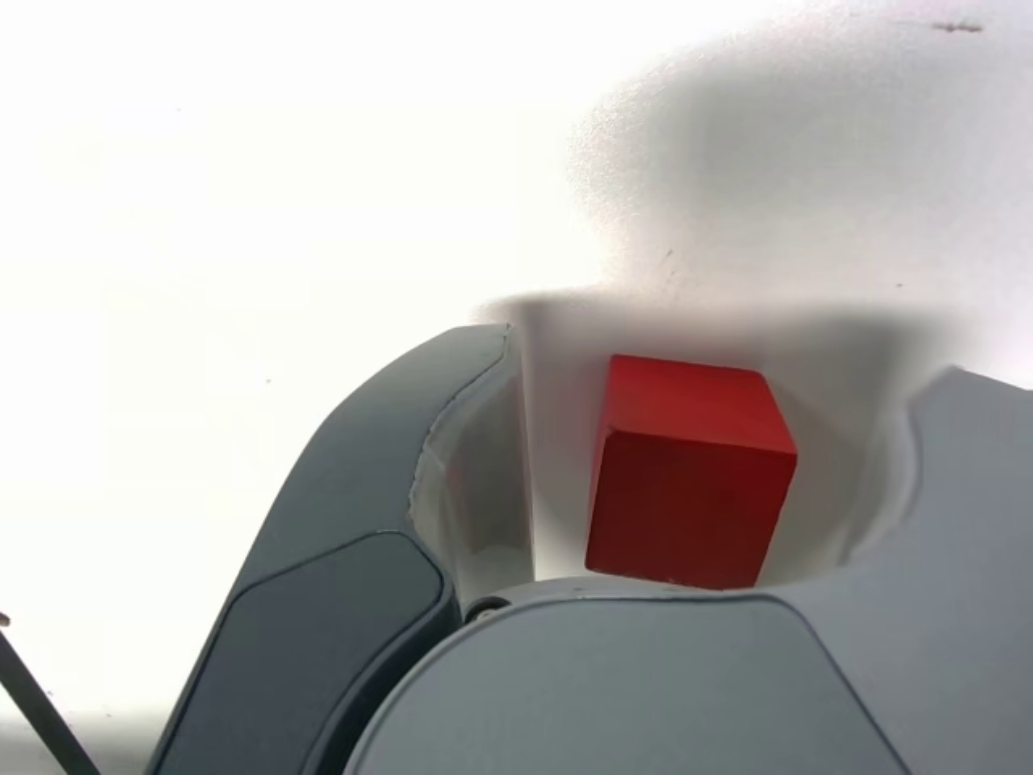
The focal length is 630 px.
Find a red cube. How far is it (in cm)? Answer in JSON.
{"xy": [694, 448], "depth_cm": 13.2}
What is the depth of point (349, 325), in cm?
17.4
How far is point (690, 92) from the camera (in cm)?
13.6
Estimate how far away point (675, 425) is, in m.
0.14
